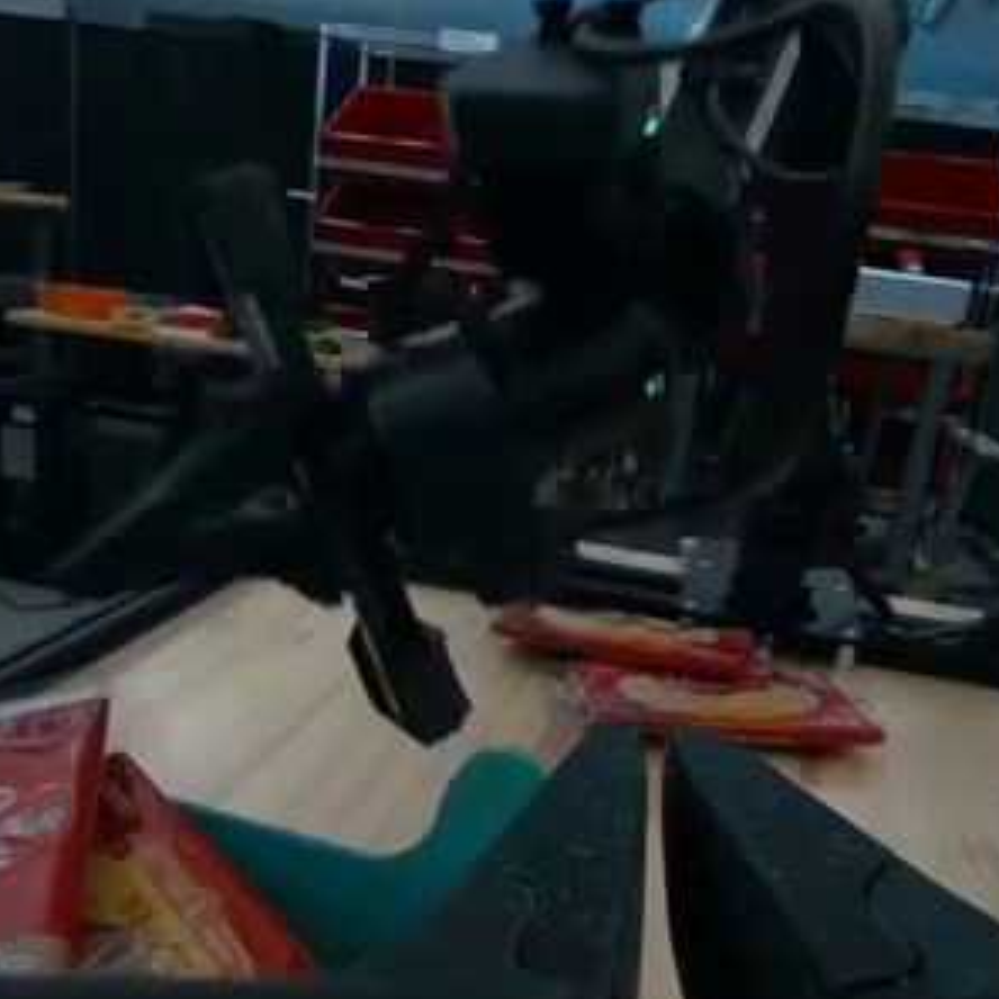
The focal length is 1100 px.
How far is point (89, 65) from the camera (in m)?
3.667
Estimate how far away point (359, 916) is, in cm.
30.9
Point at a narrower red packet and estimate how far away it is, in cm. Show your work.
Pixel: (771, 710)
Opposite edges: (574, 699), (860, 713)
Size in pixels = √((860 - 574)² + (713 - 699)²) = 286 px
Actual size ≈ 16.4 cm
Depth = focal length × actual size / size in pixels = 1100 × 16.4 / 286 = 63.1 cm
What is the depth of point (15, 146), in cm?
371.6
